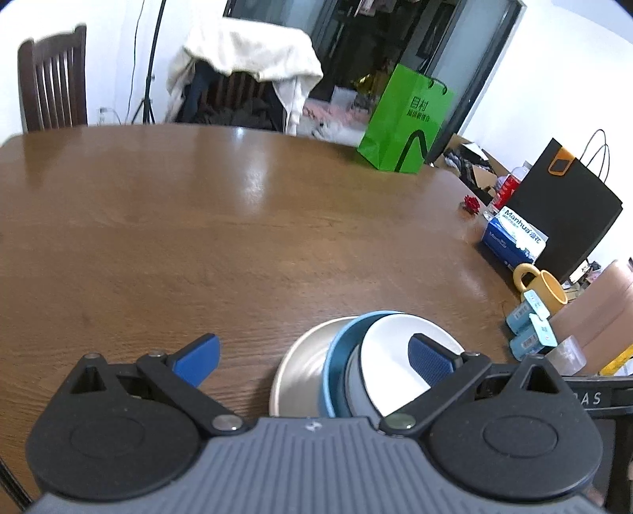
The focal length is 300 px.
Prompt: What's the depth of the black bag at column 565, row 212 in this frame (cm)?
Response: The black bag at column 565, row 212 sits about 50.9 centimeters away.

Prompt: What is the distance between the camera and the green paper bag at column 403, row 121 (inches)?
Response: The depth is 24.7 inches.

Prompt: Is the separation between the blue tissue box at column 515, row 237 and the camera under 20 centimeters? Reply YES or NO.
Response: NO

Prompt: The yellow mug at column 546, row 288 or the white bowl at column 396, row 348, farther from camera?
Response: It's the yellow mug.

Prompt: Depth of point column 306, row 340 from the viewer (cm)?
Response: About 26.2 centimeters.

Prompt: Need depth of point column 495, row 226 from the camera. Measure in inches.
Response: Point column 495, row 226 sits about 22.6 inches away.

